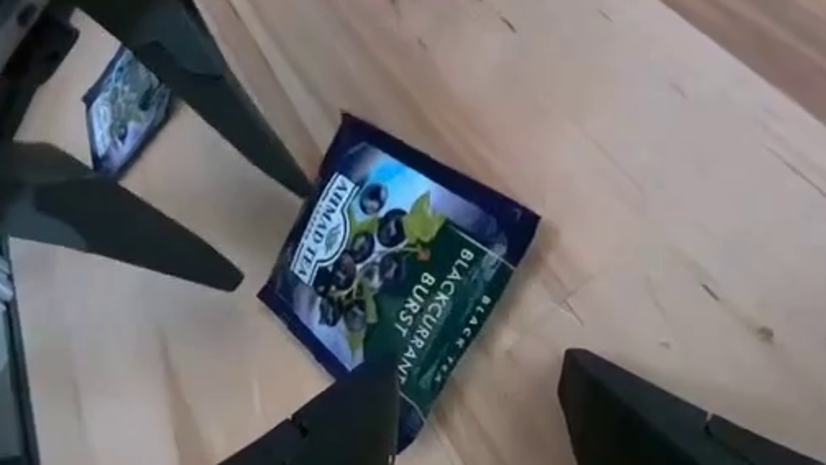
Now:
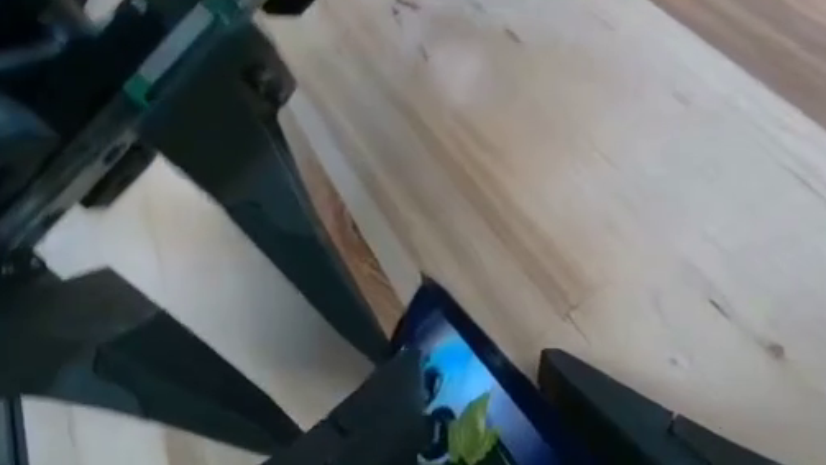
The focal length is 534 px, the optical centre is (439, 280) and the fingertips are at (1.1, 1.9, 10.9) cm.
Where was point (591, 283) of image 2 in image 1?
[588, 271]
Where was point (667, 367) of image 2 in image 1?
[660, 350]
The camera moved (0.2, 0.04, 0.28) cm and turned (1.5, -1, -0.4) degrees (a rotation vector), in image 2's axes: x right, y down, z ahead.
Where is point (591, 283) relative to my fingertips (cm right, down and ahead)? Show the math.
In image 1: (588, 271)
Lens distortion: small
Without the rotation = (588, 271) rotated by (-1.5, 1, 0.4) degrees = (598, 286)
Parallax in x = 598 − 591 = 7 px, too small to triangulate
Depth ≈ 10.5 cm
Right of the camera = (x − centre x) × depth / focal length = (591 − 439) × 10.5 / 534 = 3.0 cm
Down from the camera = (y − centre y) × depth / focal length = (283 − 280) × 10.5 / 534 = 0.1 cm
From the fingertips = (right, down, depth) − fingertips = (3.0, 0.1, 10.5) − (1.1, 1.9, 10.9) = (1.9, -1.8, -0.4) cm
Between the fingers? no
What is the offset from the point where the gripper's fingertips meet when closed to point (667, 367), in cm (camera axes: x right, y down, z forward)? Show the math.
In image 1: (660, 350)
Lens distortion: small
Without the rotation = (660, 350) rotated by (-1.5, 1, 0.4) degrees = (671, 366)
Parallax in x = 671 − 667 = 4 px, too small to triangulate
Depth ≈ 9.5 cm
Right of the camera = (x − centre x) × depth / focal length = (667 − 439) × 9.5 / 534 = 4.1 cm
Down from the camera = (y − centre y) × depth / focal length = (367 − 280) × 9.5 / 534 = 1.5 cm
From the fingertips = (right, down, depth) − fingertips = (4.1, 1.5, 9.5) − (1.1, 1.9, 10.9) = (3.0, -0.4, -1.4) cm
Between the fingers? maybe
